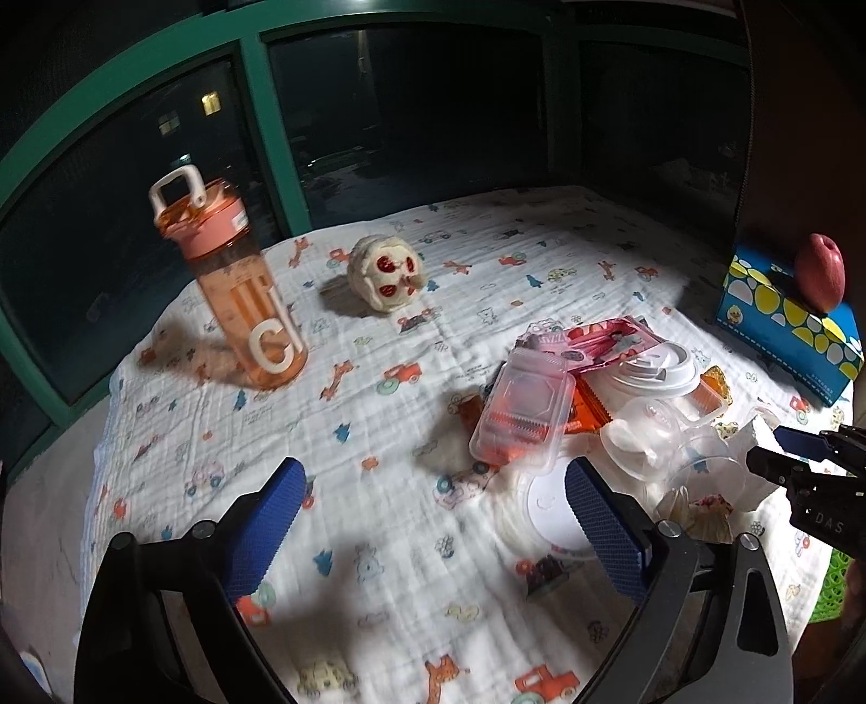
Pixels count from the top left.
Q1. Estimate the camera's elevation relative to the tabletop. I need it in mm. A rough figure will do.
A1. 223

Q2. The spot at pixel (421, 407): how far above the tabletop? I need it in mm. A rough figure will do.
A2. 0

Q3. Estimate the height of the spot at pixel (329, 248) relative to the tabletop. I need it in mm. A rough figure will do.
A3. 31

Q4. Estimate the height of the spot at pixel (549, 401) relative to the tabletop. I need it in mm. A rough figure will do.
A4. 52

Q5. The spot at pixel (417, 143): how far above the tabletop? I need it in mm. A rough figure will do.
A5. 150

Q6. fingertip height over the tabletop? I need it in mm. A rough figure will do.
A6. 106

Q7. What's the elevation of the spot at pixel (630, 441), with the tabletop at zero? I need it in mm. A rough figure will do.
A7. 32

